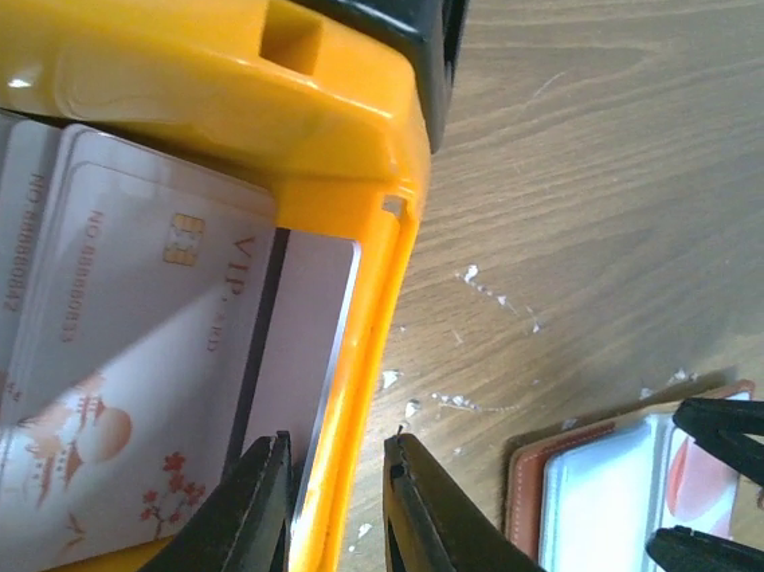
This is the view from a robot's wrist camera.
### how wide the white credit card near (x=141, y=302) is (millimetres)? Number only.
51

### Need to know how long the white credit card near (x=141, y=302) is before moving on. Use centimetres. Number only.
9.0

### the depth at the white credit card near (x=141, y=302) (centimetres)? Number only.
11.5

